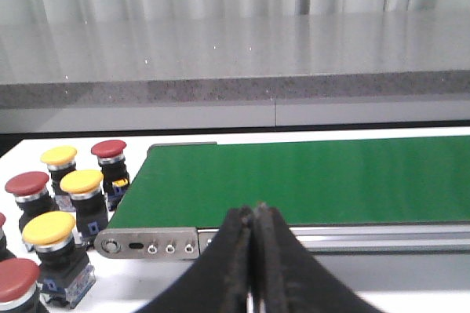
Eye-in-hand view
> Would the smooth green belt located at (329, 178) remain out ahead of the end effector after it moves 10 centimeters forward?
Yes.
